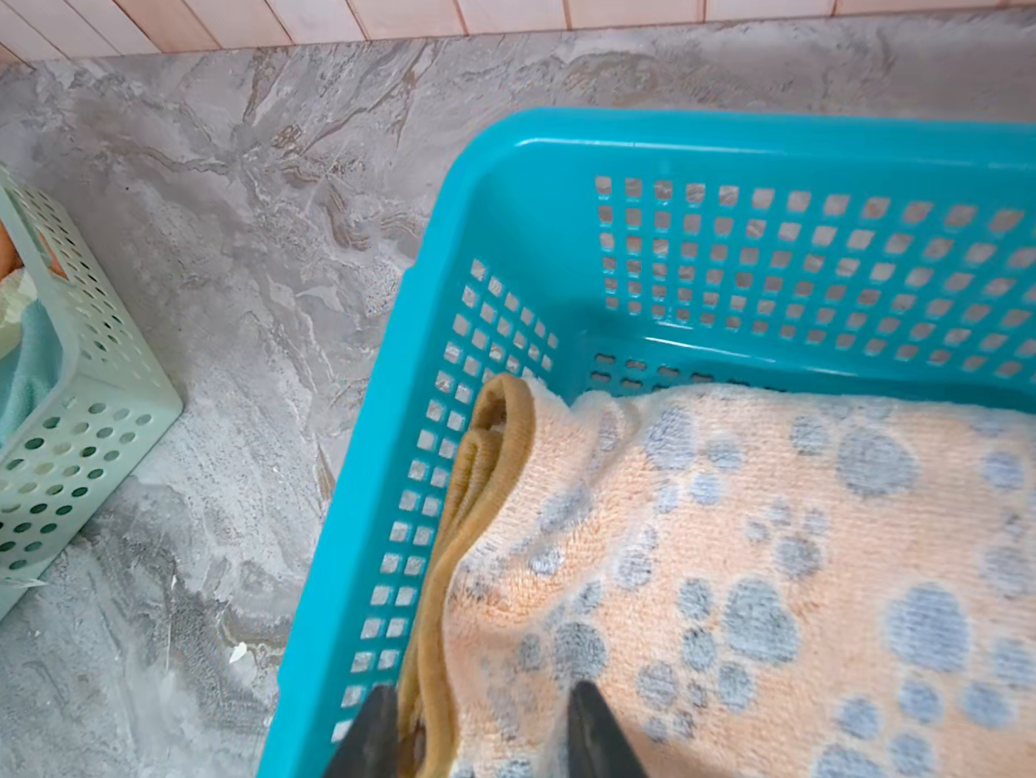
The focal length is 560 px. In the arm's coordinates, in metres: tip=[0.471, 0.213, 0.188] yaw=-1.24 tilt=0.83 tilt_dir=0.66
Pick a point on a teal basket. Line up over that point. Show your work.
Teal basket: at (844, 141)
Spot straight below the gripper: (588, 643)
Gap right in the picture ≈ 0.089 m
Gap up in the picture ≈ 0.128 m
Picture right, in the arm's axes = (cos(yaw), sin(yaw)) = (cos(-1.24), sin(-1.24)) = (0.325, -0.946)
Picture up, in the arm's axes = (-sin(yaw), cos(yaw)) = (0.946, 0.325)
Move = gap right × picture right + gap up × picture up = 0.089 × (0.325, -0.946) + 0.128 × (0.946, 0.325) = (0.150, -0.043) m
New position = tip + move = (0.471, 0.213) + (0.150, -0.043) = (0.621, 0.170) m
Length of the move = √(0.150² + (-0.043)²) = 0.156 m
Lined up already (within 0.02 m)? 0.156 ≥ 0.02, so no
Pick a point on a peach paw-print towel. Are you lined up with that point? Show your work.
Peach paw-print towel: at (887, 598)
Spot straight below the gripper: (588, 643)
Gap right in the picture ≈ 0.103 m
Gap up in the picture ≈ 0.014 m
Picture right, in the arm's axes = (cos(yaw), sin(yaw)) = (cos(-1.24), sin(-1.24)) = (0.325, -0.946)
Picture up, in the arm's axes = (-sin(yaw), cos(yaw)) = (0.946, 0.325)
Move = gap right × picture right + gap up × picture up = 0.103 × (0.325, -0.946) + 0.014 × (0.946, 0.325) = (0.047, -0.093) m
New position = tip + move = (0.471, 0.213) + (0.047, -0.093) = (0.518, 0.120) m
Length of the move = √(0.047² + (-0.093)²) = 0.104 m
Lined up (within 0.02 m)? 0.104 ≥ 0.02, so no
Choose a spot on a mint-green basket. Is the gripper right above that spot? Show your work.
Mint-green basket: at (101, 374)
Spot straight below the gripper: (588, 643)
Gap right in the picture ≈ -0.248 m
Gap up in the picture ≈ 0.123 m
Picture right, in the arm's axes = (cos(yaw), sin(yaw)) = (cos(-1.24), sin(-1.24)) = (0.325, -0.946)
Picture up, in the arm's axes = (-sin(yaw), cos(yaw)) = (0.946, 0.325)
Move = gap right × picture right + gap up × picture up = -0.248 × (0.325, -0.946) + 0.123 × (0.946, 0.325) = (0.036, 0.275) m
New position = tip + move = (0.471, 0.213) + (0.036, 0.275) = (0.507, 0.488) m
Length of the move = √(0.036² + 0.275²) = 0.277 m
Lined up (within 0.02 m)? 0.277 ≥ 0.02, so no
